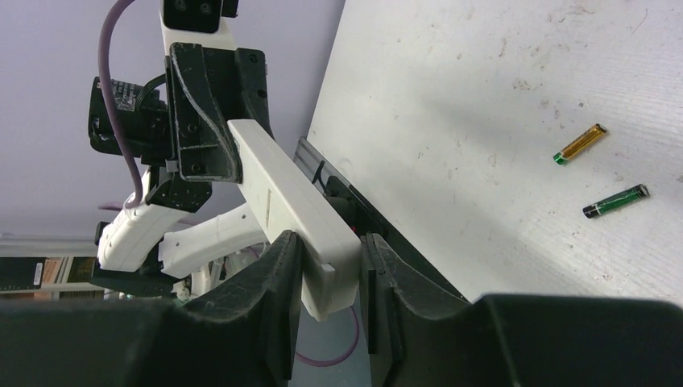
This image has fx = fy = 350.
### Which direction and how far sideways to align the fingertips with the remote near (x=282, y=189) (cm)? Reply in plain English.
The lateral shift required before the jaws line up with the remote near (x=282, y=189) is 2.3 cm to the left.

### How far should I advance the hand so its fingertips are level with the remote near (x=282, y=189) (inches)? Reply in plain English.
The approach-axis offset between the TCP and the remote near (x=282, y=189) is 0.9 in.

